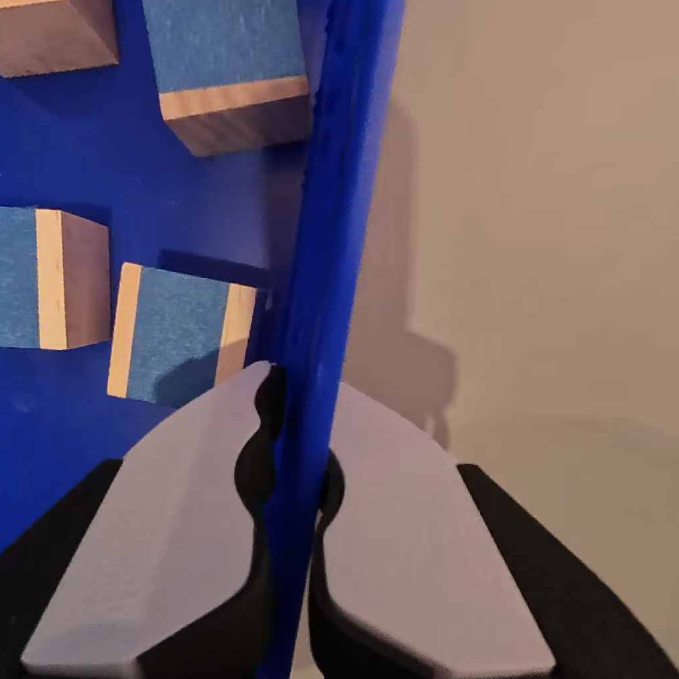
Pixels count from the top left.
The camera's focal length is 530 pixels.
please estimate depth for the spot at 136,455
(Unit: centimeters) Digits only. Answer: 9.0
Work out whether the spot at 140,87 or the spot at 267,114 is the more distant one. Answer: spot at 140,87
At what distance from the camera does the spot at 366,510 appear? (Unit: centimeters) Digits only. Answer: 8.2
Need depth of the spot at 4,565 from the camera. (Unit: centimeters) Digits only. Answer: 6.6
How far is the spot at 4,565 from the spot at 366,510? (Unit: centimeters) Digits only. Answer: 5.3
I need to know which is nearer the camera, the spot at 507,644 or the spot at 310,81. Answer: spot at 507,644
